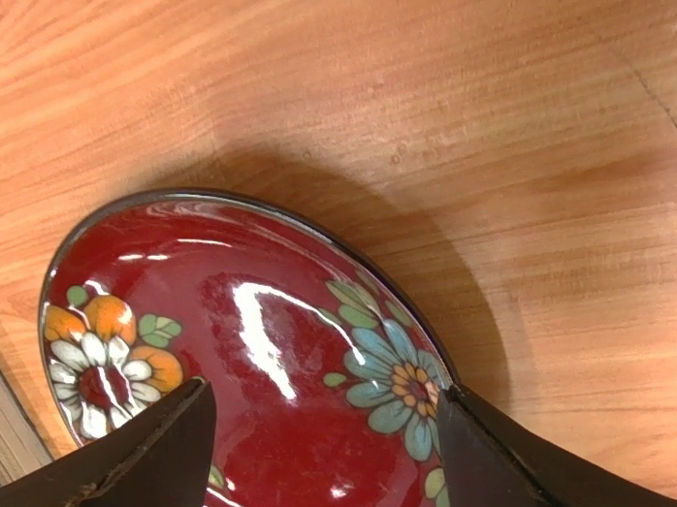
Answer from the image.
> From the fingertips, how far forward (along the gripper axis) is the dark red floral plate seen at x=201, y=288?
Around 5.1 centimeters.
> Must the jaws be moved left so they line up with the dark red floral plate?
Yes.
